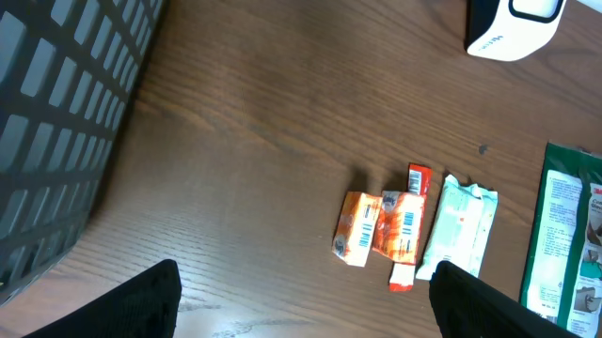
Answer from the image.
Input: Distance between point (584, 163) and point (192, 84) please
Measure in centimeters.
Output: 54.8 centimetres
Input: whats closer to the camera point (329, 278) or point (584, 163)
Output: point (329, 278)
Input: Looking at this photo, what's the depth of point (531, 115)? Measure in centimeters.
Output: 42.9 centimetres
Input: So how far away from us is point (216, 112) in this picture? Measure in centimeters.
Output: 33.5 centimetres
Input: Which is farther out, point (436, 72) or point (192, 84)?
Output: point (436, 72)
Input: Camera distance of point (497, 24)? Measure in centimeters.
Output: 35.4 centimetres
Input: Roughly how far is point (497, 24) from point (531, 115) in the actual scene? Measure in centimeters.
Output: 15.5 centimetres
